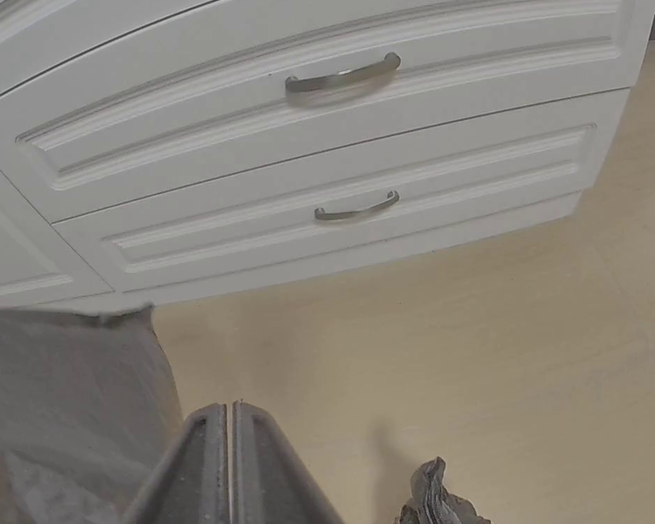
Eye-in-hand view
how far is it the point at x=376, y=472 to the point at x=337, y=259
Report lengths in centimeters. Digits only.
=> 30.3
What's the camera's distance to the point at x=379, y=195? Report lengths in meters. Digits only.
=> 0.464
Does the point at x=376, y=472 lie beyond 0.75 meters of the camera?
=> no
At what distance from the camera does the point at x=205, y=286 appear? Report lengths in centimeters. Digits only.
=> 57.2
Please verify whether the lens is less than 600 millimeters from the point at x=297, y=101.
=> yes
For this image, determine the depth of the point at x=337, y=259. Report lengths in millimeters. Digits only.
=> 574
